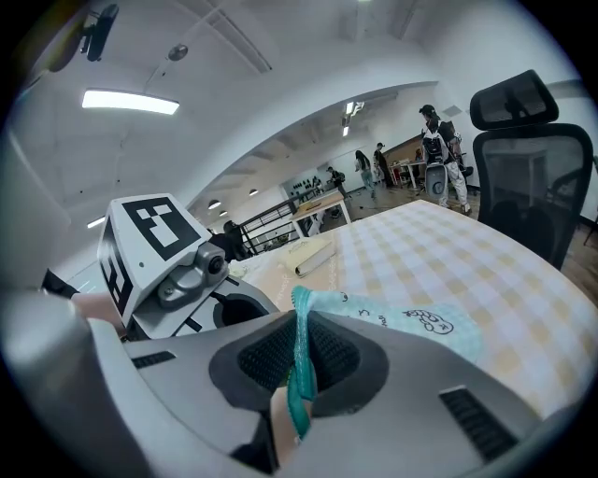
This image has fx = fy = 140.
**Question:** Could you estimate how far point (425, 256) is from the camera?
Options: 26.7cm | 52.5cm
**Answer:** 26.7cm

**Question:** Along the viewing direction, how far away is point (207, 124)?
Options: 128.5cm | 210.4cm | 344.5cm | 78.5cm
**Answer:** 210.4cm

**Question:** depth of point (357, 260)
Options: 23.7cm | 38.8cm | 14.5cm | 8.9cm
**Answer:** 38.8cm

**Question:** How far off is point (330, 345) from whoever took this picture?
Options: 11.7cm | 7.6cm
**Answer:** 7.6cm

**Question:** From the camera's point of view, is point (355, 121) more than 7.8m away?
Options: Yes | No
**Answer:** No

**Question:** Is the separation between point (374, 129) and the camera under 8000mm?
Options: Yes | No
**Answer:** Yes

